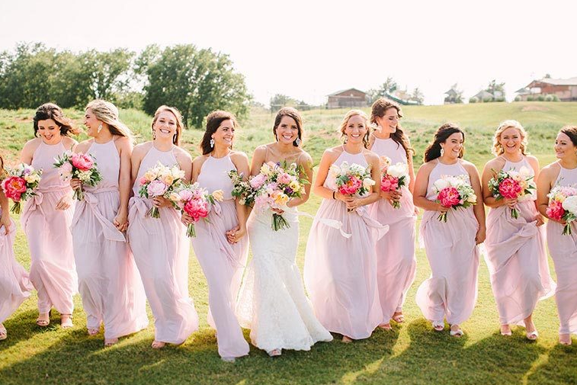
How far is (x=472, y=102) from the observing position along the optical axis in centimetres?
7697

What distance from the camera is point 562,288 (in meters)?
7.22

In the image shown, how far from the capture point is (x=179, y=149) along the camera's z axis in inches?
278

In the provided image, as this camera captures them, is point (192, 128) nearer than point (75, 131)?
No

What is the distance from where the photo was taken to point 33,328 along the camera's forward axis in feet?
24.3

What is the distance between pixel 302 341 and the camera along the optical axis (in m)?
6.59

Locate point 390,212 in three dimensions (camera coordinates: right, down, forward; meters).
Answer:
(1.50, 0.29, 7.95)

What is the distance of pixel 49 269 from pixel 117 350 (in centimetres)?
169

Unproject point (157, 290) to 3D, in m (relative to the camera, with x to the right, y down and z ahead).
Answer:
(-1.66, 1.25, 6.77)

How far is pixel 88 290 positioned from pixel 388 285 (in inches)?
163

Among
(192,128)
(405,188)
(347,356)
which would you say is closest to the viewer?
(347,356)

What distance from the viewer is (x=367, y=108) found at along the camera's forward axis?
6569 centimetres

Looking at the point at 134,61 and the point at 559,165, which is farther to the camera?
the point at 134,61

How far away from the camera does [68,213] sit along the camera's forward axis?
773cm

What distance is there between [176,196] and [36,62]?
5346cm

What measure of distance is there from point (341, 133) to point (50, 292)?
4.69m

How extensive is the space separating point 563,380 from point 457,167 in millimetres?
2982

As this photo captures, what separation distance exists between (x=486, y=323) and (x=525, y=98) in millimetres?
73411

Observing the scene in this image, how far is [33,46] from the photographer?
55088 millimetres

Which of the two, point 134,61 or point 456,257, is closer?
point 456,257

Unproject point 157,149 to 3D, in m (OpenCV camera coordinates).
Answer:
(-1.71, -0.56, 6.97)

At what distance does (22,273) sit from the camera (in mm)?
7532

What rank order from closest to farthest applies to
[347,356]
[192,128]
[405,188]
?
[347,356]
[405,188]
[192,128]
